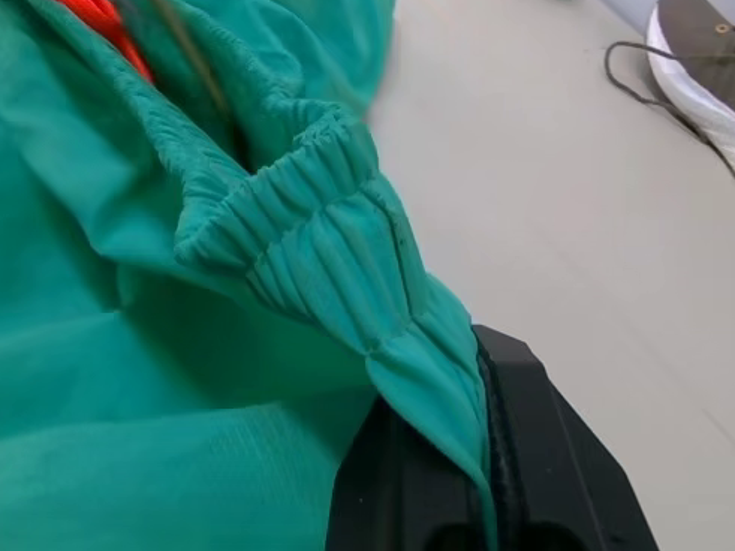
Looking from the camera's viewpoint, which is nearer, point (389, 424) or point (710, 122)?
point (389, 424)

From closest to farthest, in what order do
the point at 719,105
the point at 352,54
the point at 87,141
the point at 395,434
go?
the point at 395,434 < the point at 87,141 < the point at 352,54 < the point at 719,105

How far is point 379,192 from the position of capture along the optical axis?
0.238 feet

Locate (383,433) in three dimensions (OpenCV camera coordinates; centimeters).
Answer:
(0.2, 1.8, 6.6)

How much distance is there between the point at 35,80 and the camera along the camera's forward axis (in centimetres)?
17.8

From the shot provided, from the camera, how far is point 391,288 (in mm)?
69

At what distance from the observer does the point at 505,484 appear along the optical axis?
0.061m

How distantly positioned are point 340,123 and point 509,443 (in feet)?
0.137

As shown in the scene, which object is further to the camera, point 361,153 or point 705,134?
point 705,134

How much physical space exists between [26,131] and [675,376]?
0.322 metres

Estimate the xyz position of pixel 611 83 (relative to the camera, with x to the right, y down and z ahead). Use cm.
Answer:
(22.3, -17.6, 53.2)

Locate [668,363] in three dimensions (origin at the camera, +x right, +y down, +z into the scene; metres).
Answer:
(0.170, 0.050, 0.325)

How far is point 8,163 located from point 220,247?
144 millimetres

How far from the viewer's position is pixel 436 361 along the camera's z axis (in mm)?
68

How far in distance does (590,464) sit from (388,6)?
14.04 inches

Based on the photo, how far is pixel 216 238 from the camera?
74 millimetres

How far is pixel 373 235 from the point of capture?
0.070 meters

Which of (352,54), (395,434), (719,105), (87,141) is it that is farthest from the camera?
(719,105)

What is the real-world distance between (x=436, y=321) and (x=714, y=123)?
0.551 meters

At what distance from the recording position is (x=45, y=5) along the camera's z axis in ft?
0.565

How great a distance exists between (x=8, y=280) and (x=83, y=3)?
0.267 ft

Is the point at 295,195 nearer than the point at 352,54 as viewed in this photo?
Yes

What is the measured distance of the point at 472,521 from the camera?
5.9 centimetres
